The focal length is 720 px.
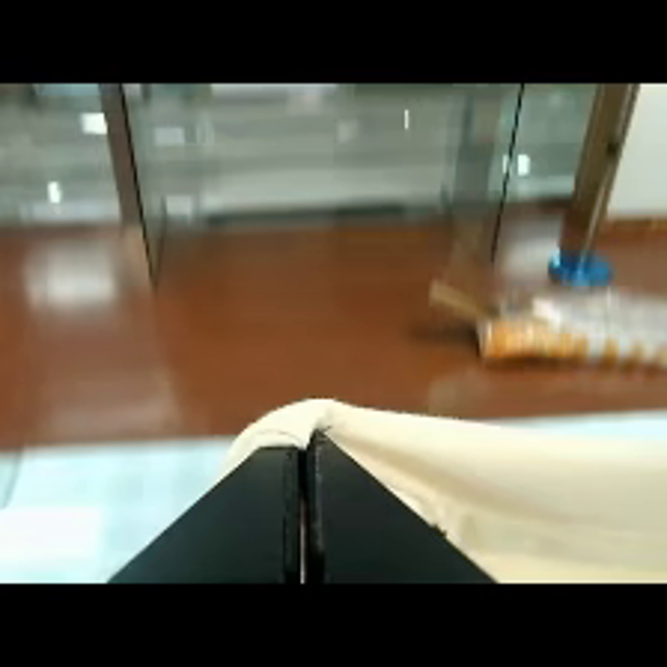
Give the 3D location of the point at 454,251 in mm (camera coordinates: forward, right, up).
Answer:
(2098, 421, 274)

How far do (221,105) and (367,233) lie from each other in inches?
22.20

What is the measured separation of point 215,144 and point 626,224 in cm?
131.8

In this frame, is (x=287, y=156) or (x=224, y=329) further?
(x=287, y=156)

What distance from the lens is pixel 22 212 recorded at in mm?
2077

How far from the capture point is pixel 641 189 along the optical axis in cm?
222.2

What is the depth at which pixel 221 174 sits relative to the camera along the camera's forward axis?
2.13 meters

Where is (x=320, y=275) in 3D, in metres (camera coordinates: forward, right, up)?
(1.980, 0.027, 0.192)

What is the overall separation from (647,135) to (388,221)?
0.79 meters

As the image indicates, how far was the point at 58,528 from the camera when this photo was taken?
88.6cm

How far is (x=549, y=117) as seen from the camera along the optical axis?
210.4cm

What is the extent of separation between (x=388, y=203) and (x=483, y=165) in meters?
0.31

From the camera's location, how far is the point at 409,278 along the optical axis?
6.506 feet

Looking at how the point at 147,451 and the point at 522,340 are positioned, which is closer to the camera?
the point at 147,451

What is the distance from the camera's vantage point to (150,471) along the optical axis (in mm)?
955

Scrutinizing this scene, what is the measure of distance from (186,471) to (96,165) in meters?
1.32

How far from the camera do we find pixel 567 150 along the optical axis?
217.8 centimetres

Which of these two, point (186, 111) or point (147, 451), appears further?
point (186, 111)

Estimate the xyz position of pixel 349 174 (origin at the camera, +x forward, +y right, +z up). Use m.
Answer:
(2.186, 0.120, 0.522)

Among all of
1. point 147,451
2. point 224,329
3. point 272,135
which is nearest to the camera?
point 147,451

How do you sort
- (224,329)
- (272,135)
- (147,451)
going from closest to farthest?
(147,451)
(224,329)
(272,135)

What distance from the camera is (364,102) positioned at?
205.9 cm

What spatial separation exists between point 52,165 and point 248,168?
554mm
